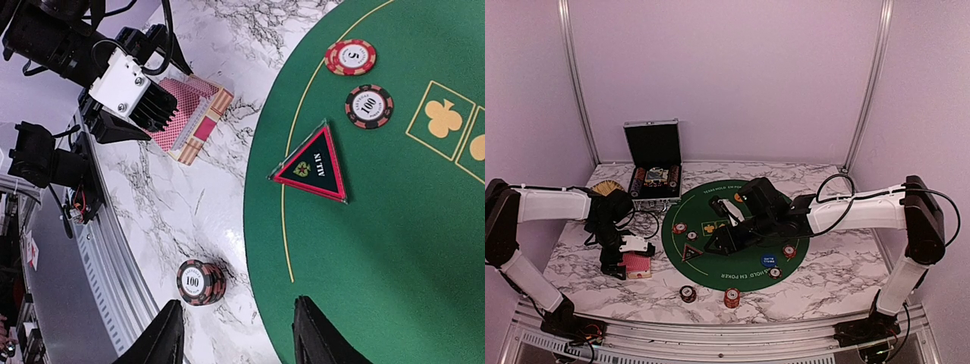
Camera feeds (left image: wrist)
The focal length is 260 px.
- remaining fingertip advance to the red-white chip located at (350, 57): 16.4 cm.
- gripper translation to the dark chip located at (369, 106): 10.6 cm right, 6.0 cm up and 13.0 cm forward.
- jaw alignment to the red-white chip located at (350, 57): 10.1 cm right and 9.8 cm up.
